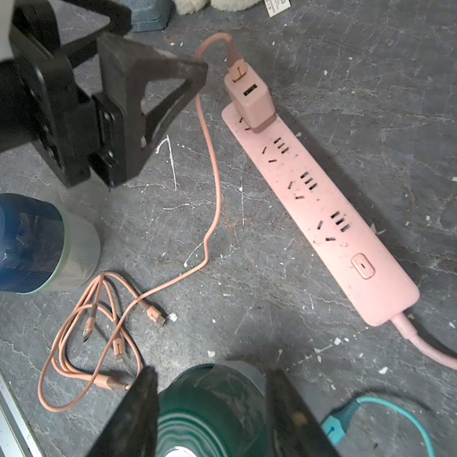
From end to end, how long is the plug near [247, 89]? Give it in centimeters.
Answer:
About 5.9 cm.
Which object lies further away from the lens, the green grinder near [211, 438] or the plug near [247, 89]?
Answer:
It would be the plug.
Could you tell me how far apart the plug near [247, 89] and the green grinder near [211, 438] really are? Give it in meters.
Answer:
0.231 m or so.
